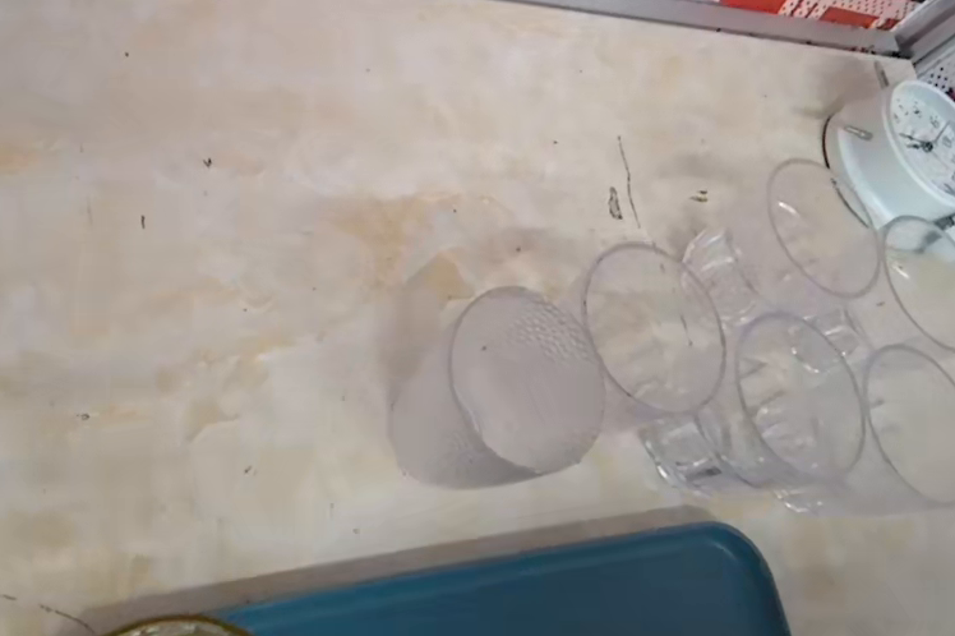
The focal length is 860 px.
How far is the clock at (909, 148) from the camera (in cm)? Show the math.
Real size ≈ 10.0 cm
Endpoints: (886, 88), (938, 222)
Size in pixels = √((938 − 886)² + (222 − 88)²) = 144 px
Distance from the camera = focal length × real size ÷ size in pixels = 860 × 10.0 ÷ 144 = 59.7 cm
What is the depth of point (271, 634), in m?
0.38
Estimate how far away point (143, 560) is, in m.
0.37
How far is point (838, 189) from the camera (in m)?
0.66
